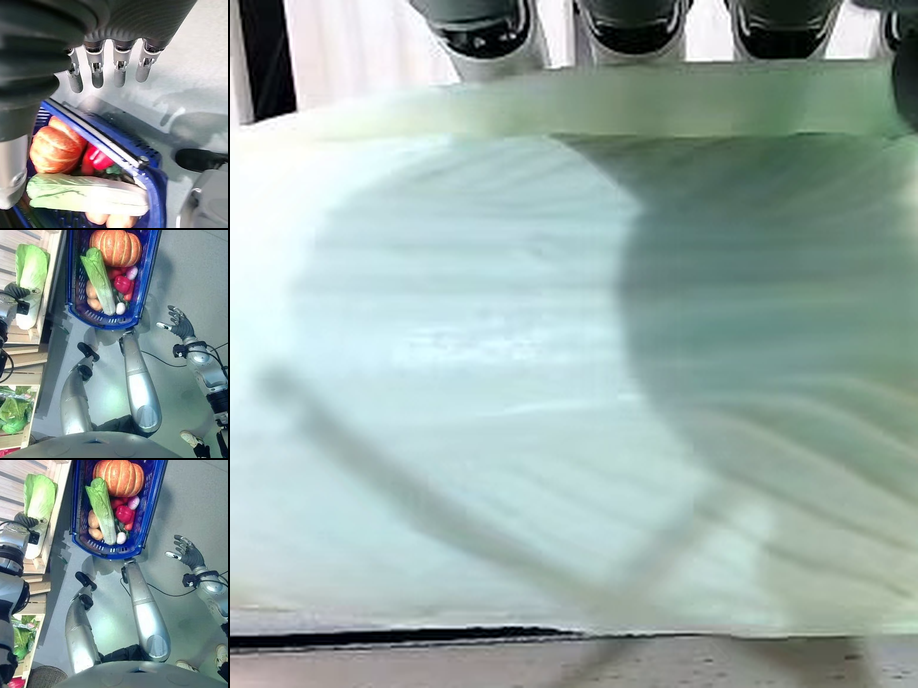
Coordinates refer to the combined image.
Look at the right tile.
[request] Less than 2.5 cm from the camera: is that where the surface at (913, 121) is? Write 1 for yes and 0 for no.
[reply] 0
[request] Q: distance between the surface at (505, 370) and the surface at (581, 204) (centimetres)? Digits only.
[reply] 2.9
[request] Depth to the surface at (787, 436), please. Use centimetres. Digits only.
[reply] 9.5
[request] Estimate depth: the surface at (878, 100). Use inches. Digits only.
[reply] 4.5
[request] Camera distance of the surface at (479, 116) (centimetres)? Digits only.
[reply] 12.9
